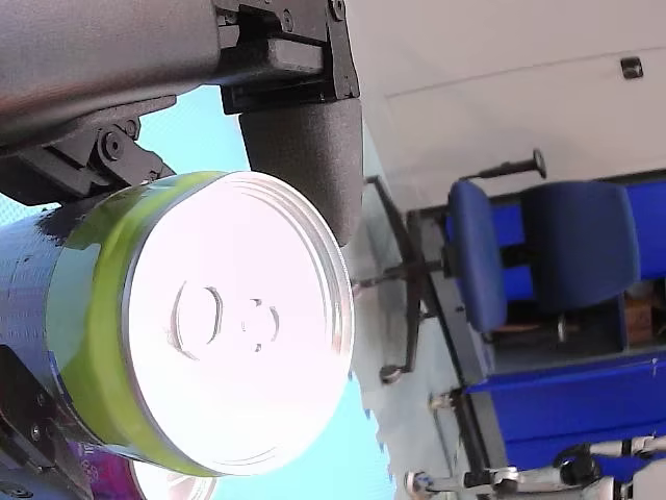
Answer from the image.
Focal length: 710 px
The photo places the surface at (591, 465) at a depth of 1.94 m.
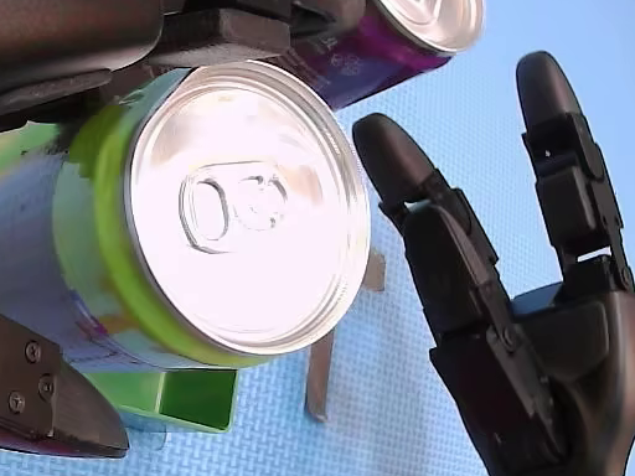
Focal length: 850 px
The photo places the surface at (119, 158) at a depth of 0.14 m.
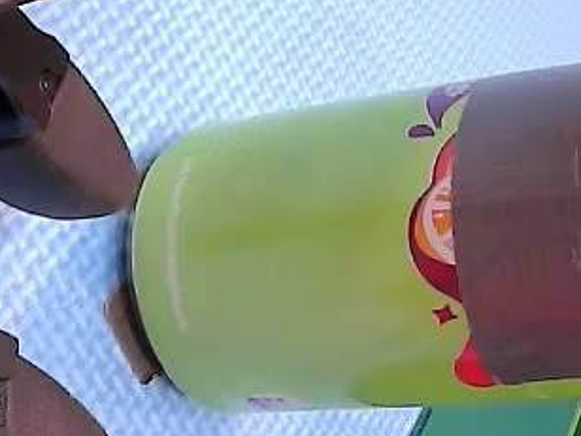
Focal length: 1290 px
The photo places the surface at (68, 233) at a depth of 0.22 m.
